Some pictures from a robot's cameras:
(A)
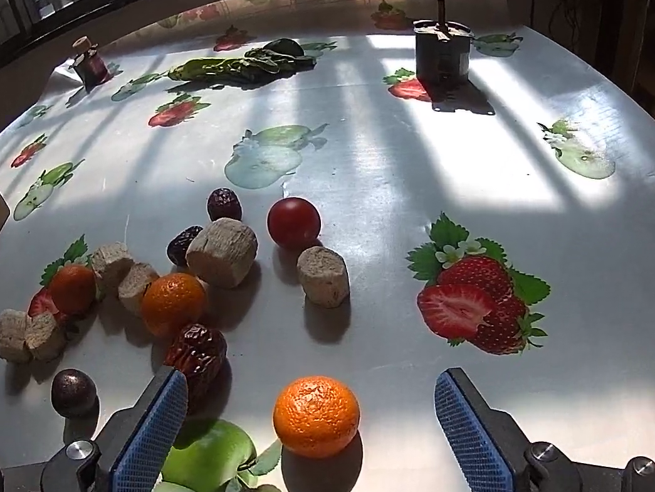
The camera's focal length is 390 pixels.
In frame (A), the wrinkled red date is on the left.
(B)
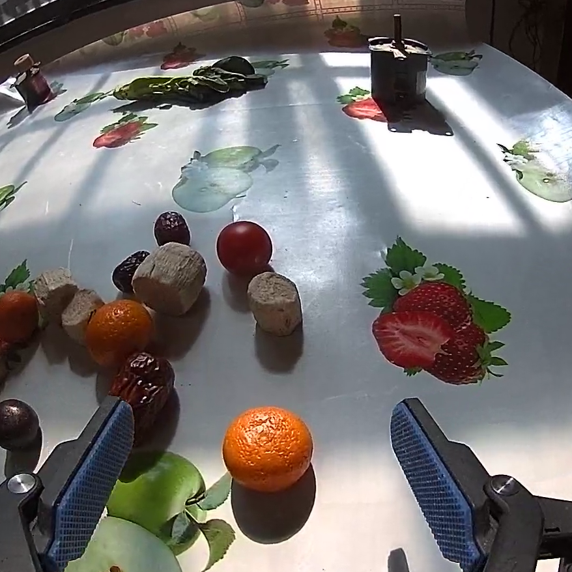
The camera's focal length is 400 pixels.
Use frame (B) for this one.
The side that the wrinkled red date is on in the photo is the left.
